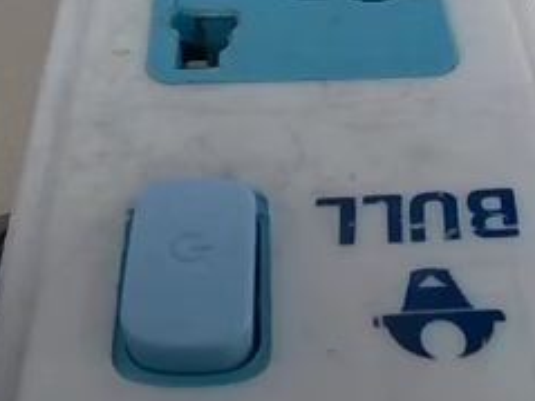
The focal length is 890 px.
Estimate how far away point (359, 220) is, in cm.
7.3
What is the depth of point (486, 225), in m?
0.072
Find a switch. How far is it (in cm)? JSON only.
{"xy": [189, 312], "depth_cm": 6.5}
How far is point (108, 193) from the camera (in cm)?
7.6
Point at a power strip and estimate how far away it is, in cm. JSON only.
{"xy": [323, 357], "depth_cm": 6.5}
